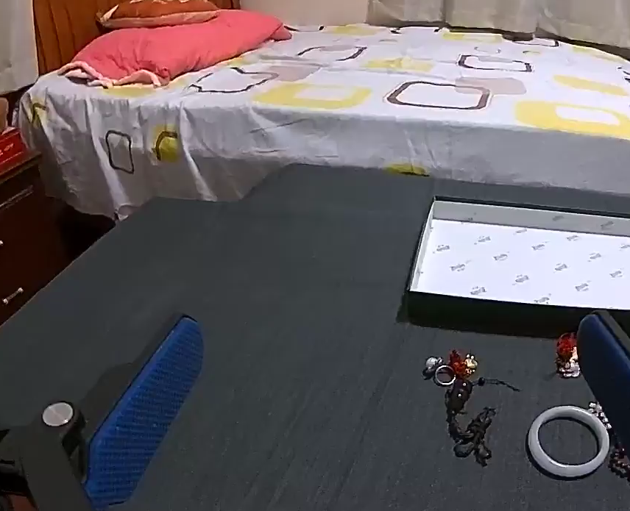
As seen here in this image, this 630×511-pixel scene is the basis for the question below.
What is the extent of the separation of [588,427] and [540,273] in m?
0.218

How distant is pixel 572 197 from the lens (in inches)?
26.34

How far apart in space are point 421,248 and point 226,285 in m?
0.229

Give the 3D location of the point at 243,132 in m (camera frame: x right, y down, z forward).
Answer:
(-0.152, -0.250, 0.913)

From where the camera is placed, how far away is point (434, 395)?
1.216 feet

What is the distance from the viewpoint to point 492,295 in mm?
467

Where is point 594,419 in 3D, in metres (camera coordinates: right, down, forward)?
(0.222, 0.147, 0.309)

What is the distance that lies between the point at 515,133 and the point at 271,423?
62.7 centimetres

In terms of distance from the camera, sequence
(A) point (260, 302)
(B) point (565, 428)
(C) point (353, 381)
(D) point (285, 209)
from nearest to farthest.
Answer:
(B) point (565, 428), (C) point (353, 381), (A) point (260, 302), (D) point (285, 209)

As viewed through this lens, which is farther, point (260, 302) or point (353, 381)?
point (260, 302)

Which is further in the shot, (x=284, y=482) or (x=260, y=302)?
(x=260, y=302)

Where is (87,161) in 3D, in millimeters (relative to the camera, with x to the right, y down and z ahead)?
(-627, -229, 1108)

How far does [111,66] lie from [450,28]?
1496 millimetres

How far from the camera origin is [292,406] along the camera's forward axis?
1.238ft

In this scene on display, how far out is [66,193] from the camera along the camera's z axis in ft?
3.946

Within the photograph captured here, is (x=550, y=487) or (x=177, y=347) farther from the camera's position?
(x=550, y=487)

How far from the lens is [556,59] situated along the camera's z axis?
1.320 m

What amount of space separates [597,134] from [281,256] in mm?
575

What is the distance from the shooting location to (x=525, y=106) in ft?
2.678

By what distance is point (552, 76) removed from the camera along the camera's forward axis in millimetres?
1077

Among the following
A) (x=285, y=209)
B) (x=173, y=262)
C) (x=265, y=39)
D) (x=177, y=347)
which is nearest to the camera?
(x=177, y=347)

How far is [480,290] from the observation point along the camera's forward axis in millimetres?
473

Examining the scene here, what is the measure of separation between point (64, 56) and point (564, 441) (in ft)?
5.565
